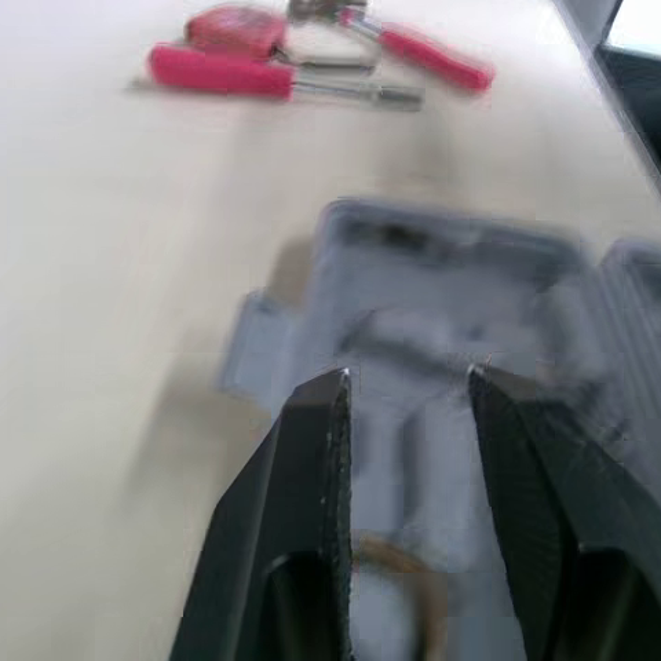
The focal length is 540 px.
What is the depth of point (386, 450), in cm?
16.3
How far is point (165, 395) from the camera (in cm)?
18.0
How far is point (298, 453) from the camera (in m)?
0.070
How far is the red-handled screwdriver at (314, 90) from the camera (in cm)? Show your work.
Real span: about 17.1 cm
Edges: (147, 61), (415, 109)
Apparent span = sqrt((415 - 147)^2 + (109 - 61)^2) = 272 px
Depth = focal length * real span / apparent span = 540 * 17.1 / 272 = 33.9 cm
